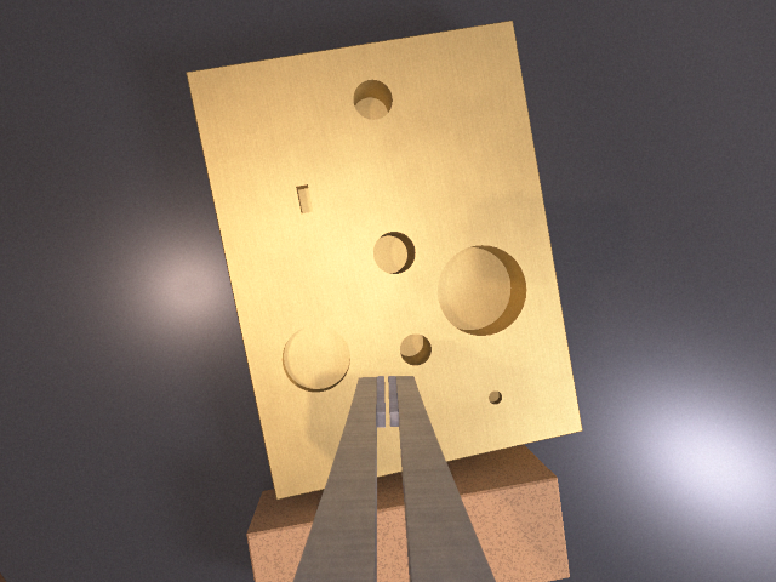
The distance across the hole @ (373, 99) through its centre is 0.6 inches.
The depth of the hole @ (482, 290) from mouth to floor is 0.8 inches.
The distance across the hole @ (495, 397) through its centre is 0.2 inches.
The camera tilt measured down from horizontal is 85°.
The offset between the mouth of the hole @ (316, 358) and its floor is 0.2 inches.
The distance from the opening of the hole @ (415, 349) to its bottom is 0.9 inches.
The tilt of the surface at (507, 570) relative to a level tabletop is 0°.
